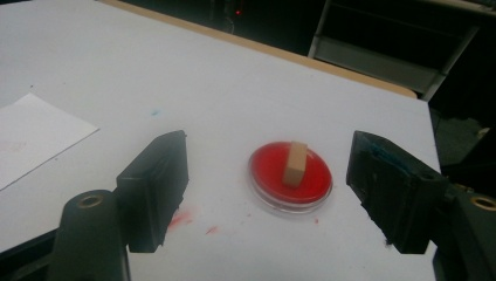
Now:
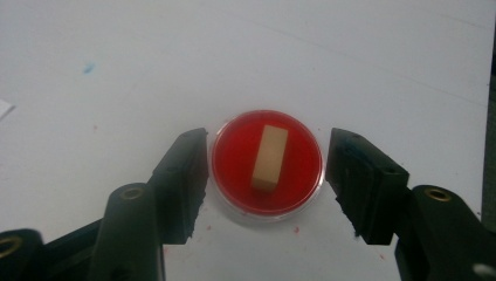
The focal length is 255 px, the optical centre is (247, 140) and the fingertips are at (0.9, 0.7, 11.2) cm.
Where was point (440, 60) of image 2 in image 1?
[399, 129]
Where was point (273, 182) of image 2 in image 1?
[299, 177]
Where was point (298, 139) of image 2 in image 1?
[314, 160]
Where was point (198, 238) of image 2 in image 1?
[240, 221]
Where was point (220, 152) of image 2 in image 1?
[257, 160]
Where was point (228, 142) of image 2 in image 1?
[263, 155]
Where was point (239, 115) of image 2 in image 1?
[269, 142]
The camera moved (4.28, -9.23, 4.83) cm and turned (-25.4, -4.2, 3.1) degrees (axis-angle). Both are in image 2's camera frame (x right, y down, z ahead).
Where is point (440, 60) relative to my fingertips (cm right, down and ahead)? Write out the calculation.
In image 1: (399, 129)
Lens distortion: small
Without the rotation = (399, 129) rotated by (25.4, 4.2, -3.1) degrees = (446, -10)
Shift in y = -10 - 60 = -70 px
Pixels from centre = -10 - 140 = -150 px
Depth = (focal length × move down - pixels from centre × move ahead) / shift = (255 × (-9.23) - (-150) × 4.83) / (-70) = (-2353.65 - (-724.5)) / (-70) = -1629.15 / (-70) = 23.3 cm
Right of the camera ≈ 17.8 cm
Down from the camera ≈ -7.4 cm
Offset = (right, down, depth) - fingertips = (17.8, -7.4, 23.3) - (0.9, 0.7, 11.2) = (16.9, -8.1, 12.1) cm
If I closed now, would that point be between the fingertips? no
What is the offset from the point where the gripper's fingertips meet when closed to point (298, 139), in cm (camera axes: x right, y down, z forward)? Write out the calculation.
In image 1: (314, 160)
Lens distortion: small
Without the rotation = (314, 160) rotated by (25.4, 4.2, -3.1) degrees = (338, 37)
Shift in y = 37 - 139 = -102 px
Pixels from centre = 37 - 140 = -103 px
Depth = (focal length × move down - pixels from centre × move ahead) / shift = (255 × (-9.23) - (-103) × 4.83) / (-102) = (-2353.65 - (-497.49)) / (-102) = -1856.16 / (-102) = 18.2 cm
Right of the camera = (x - centre x) × depth / focal length = (298 - 247) × 18.2 / 255 = 3.6 cm
Down from the camera = (y - centre y) × depth / focal length = (139 - 140) × 18.2 / 255 = -0.1 cm
Offset = (right, down, depth) - fingertips = (3.6, -0.1, 18.2) - (0.9, 0.7, 11.2) = (2.7, -0.8, 7.0) cm
If I closed now, would that point be between the fingertips? no
